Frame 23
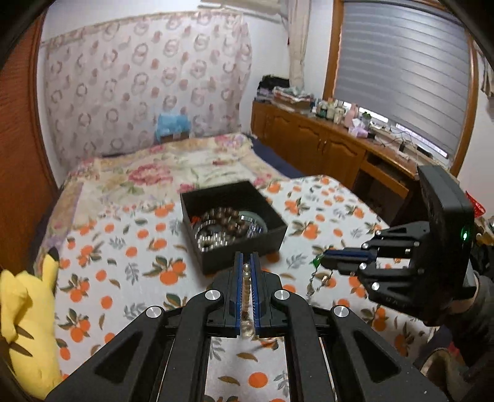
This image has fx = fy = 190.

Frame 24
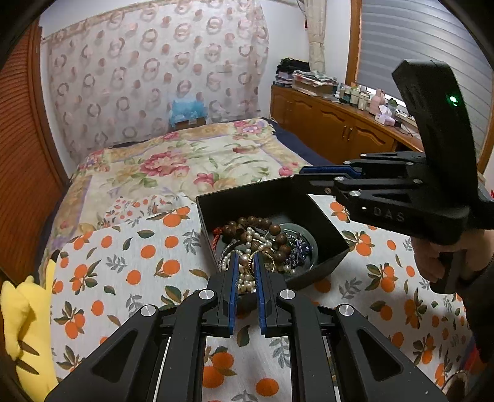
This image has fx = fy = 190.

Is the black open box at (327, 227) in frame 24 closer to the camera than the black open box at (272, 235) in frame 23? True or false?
True
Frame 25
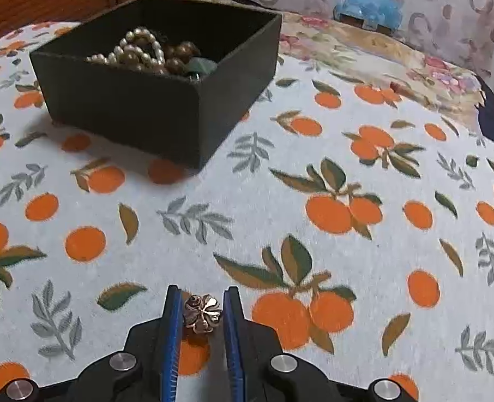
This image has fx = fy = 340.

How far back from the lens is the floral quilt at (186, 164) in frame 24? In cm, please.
91.0 cm
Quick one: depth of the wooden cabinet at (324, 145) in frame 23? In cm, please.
141.7 cm
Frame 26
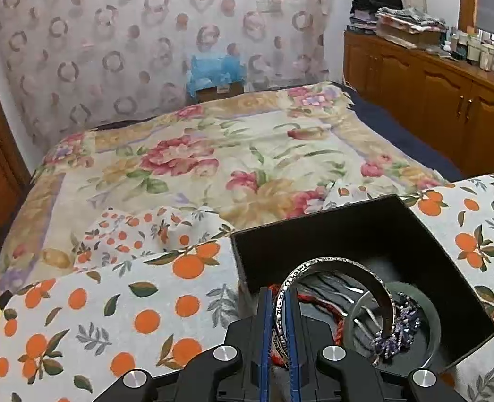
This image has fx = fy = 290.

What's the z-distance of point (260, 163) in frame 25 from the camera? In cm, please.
19.5 cm
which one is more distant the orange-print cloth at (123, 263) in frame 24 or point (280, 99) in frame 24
Point (280, 99) in frame 24
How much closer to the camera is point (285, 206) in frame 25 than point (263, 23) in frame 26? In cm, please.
151.2 cm
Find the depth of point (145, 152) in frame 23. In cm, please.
117.5 cm
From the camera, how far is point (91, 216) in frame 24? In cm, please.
58.6 cm
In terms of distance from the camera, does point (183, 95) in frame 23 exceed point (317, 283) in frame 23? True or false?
True
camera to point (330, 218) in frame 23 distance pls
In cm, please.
37.3 cm
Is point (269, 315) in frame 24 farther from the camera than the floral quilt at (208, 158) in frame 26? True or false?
False
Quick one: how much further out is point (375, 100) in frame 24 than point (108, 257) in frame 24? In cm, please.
86.4 cm
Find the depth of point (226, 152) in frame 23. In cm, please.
126.6 cm
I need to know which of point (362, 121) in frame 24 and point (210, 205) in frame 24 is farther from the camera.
Point (362, 121) in frame 24
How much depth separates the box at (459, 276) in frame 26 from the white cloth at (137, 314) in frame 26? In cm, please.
6.8 cm
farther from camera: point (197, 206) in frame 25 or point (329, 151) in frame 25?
Point (329, 151) in frame 25
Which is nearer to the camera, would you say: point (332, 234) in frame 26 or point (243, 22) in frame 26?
Point (332, 234) in frame 26
